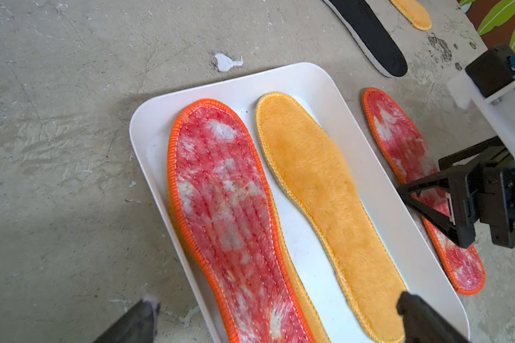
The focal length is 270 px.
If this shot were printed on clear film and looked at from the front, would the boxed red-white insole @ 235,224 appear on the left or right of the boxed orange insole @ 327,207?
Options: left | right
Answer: left
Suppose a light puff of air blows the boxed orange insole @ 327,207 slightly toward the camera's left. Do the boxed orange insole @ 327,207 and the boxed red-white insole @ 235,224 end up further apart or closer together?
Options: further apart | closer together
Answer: closer together
